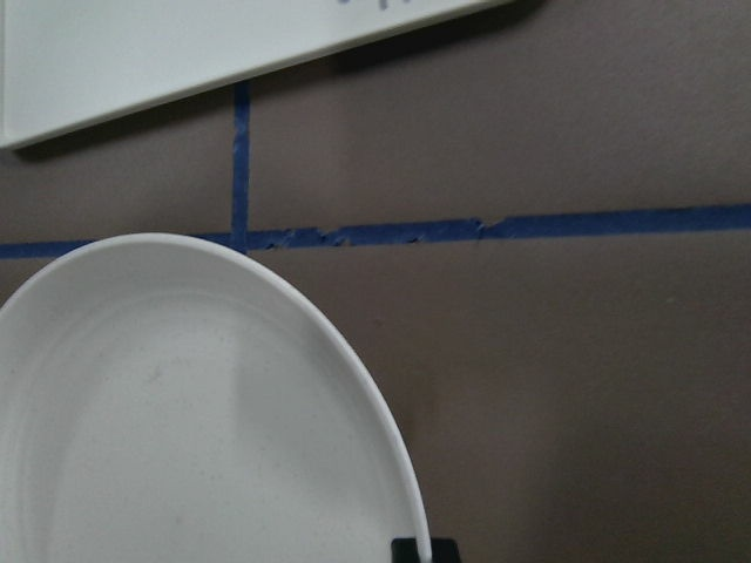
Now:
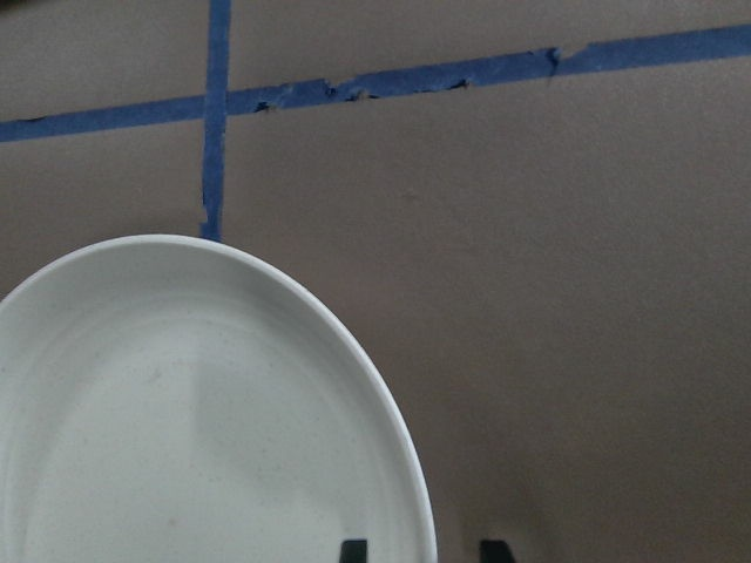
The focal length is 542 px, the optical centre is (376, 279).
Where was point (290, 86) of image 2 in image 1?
[292, 231]
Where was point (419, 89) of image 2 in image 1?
[385, 241]
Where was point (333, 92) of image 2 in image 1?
[324, 238]
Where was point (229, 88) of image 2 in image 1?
[248, 229]
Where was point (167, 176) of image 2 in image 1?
hidden
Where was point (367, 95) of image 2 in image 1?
[348, 243]
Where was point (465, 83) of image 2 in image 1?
[418, 240]
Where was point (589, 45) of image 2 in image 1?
[507, 216]
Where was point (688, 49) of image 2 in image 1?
[577, 225]
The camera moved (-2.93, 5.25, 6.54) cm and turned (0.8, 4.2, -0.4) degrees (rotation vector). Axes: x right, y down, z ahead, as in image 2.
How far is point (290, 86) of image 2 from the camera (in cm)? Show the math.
In image 1: (292, 231)
Lens distortion: small
Without the rotation = (292, 231) rotated by (-0.8, -4.2, 0.4) degrees = (251, 237)
Shift in y = 237 - 86 = 151 px
Pixels from centre = 237 - 279 = -42 px
Depth = (focal length × move down - pixels from centre × move ahead) / shift = (542 × 5.25 - (-42) × 6.54) / 151 = (2845.5 - (-274.68)) / 151 = 3120.18 / 151 = 20.7 cm
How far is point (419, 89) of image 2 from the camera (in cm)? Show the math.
In image 1: (385, 241)
Lens distortion: small
Without the rotation = (385, 241) rotated by (-0.8, -4.2, 0.4) degrees = (345, 248)
Shift in y = 248 - 89 = 159 px
Pixels from centre = 248 - 279 = -31 px
Depth = (focal length × move down - pixels from centre × move ahead) / shift = (542 × 5.25 - (-31) × 6.54) / 159 = (2845.5 - (-202.74)) / 159 = 3048.24 / 159 = 19.2 cm
